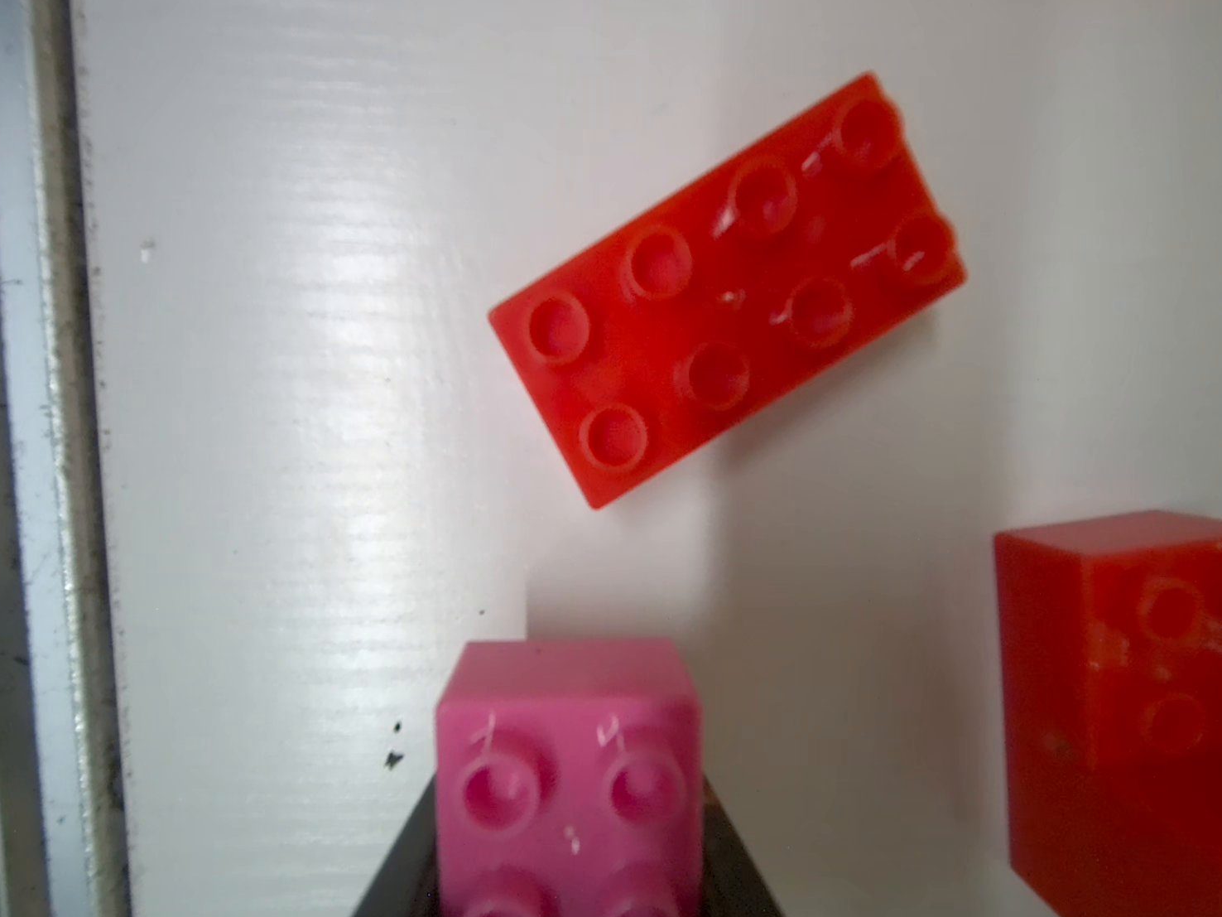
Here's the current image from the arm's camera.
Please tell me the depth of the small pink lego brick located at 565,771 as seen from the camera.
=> 6.7cm
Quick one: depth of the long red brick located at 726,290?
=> 7.9cm
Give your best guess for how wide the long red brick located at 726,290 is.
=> 3.1cm
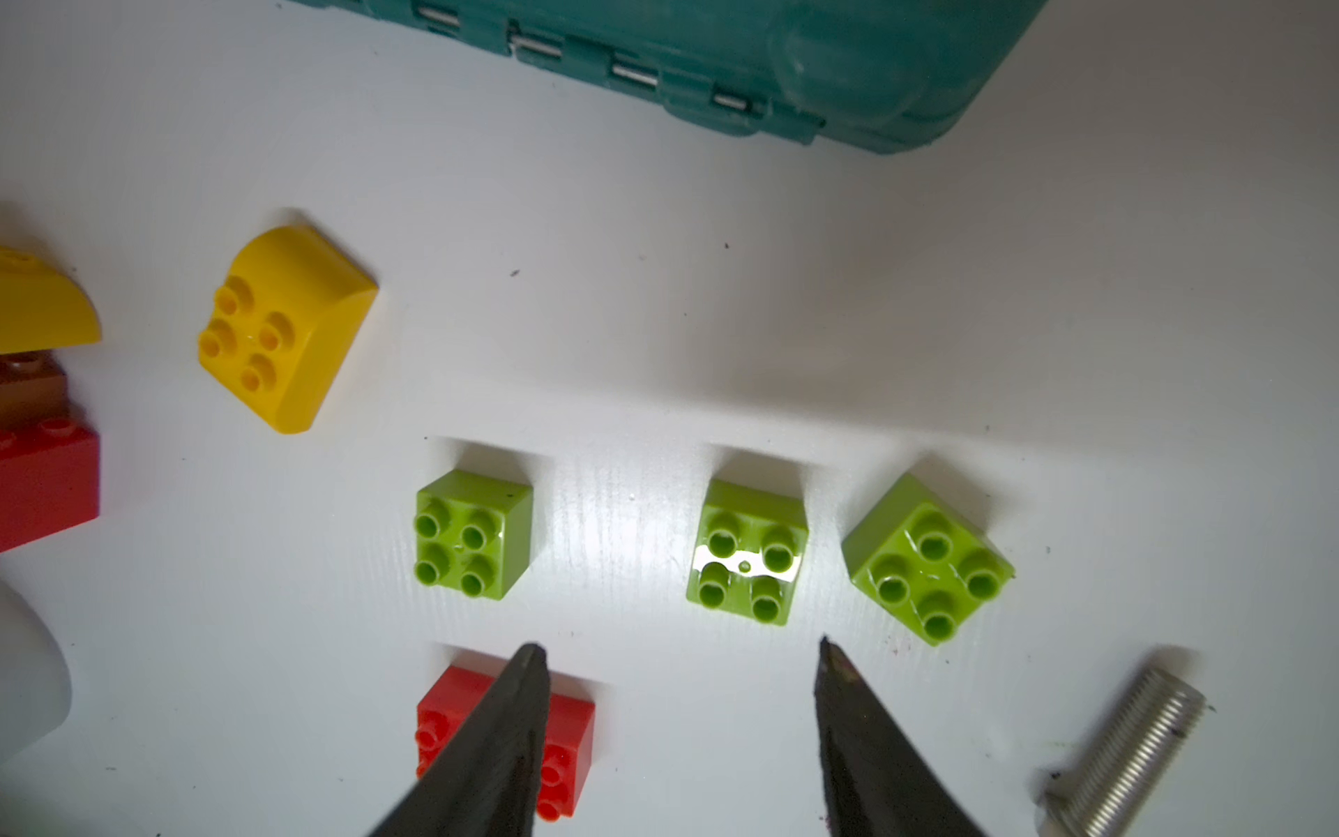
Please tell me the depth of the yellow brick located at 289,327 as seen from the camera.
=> 14.5cm
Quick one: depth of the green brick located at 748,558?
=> 14.0cm
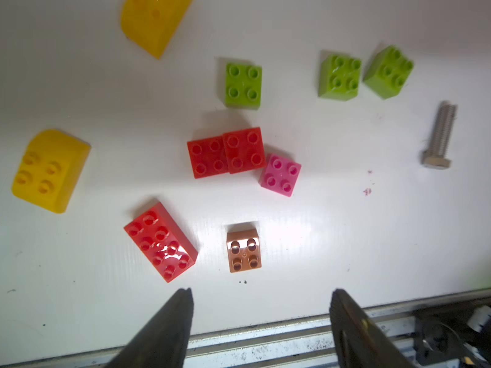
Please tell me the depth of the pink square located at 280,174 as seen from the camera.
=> 18.9cm
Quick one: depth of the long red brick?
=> 18.2cm
